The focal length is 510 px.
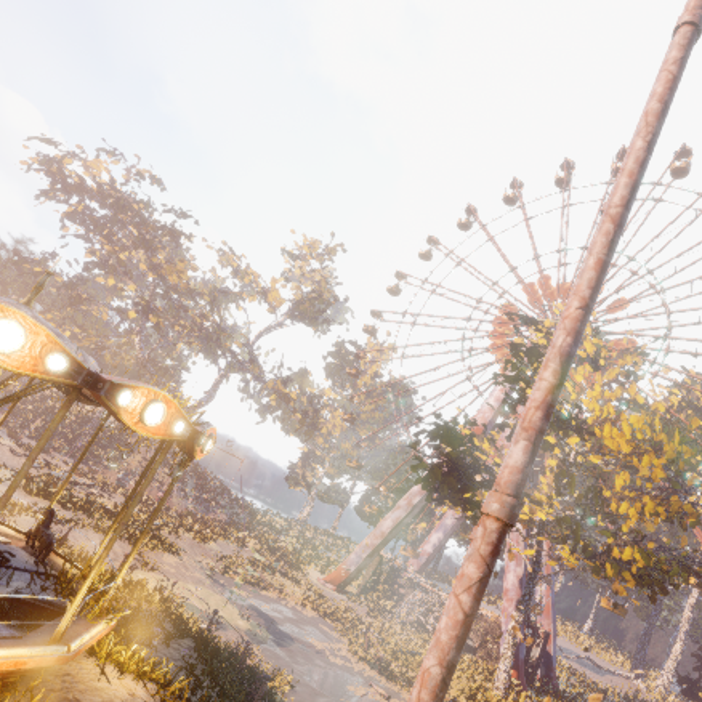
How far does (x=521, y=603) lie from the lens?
73.7 ft

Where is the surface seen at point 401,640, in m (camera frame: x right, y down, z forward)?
(2.94, 16.57, 27.72)

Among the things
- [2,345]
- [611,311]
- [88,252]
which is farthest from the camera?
[88,252]

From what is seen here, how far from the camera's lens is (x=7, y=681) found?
7.07m

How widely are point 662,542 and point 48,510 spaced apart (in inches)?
2397

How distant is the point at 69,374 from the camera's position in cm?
652

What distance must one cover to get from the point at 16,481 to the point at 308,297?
56.2 meters

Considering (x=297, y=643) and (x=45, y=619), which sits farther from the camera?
(x=297, y=643)

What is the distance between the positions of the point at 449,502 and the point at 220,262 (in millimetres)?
40400

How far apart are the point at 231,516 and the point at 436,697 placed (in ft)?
187

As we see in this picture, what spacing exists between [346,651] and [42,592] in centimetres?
1756

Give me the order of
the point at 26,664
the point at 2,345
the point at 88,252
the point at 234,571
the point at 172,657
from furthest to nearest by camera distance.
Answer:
the point at 88,252 > the point at 234,571 > the point at 172,657 > the point at 26,664 > the point at 2,345

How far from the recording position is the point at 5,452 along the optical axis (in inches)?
1288

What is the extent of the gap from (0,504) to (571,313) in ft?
22.0

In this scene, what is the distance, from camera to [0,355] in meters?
6.16

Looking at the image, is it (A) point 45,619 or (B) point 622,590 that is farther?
(B) point 622,590

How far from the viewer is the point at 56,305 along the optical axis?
236 feet

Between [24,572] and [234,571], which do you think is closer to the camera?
[24,572]

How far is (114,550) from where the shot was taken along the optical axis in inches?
785

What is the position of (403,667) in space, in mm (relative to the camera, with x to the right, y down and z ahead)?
(2256, 13500, 20549)

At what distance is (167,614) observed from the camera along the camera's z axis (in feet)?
41.2

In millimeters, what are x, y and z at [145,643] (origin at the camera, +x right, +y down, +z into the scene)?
(-4654, 6714, 11532)

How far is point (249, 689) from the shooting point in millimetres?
11360
